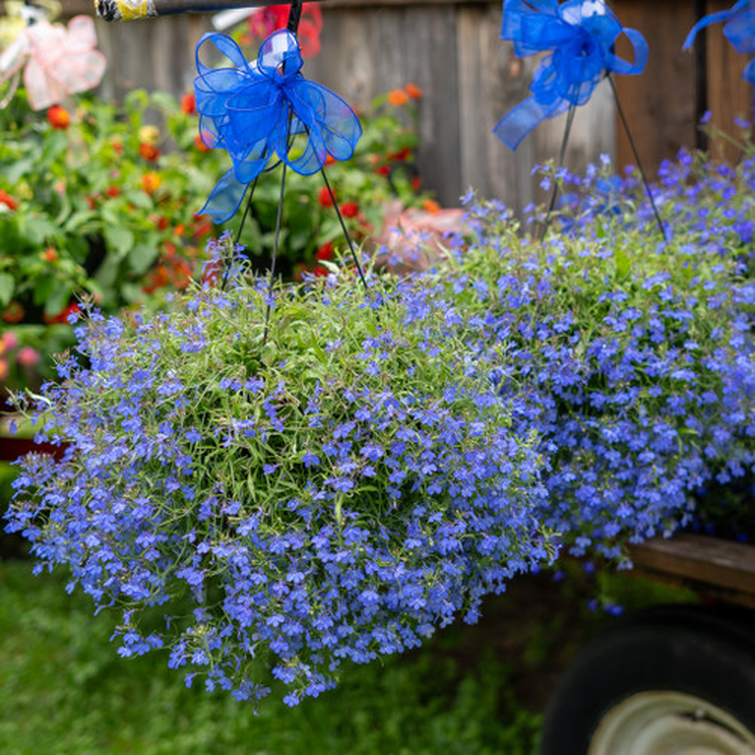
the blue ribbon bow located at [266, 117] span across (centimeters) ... 15.8
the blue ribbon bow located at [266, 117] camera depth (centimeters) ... 131.8
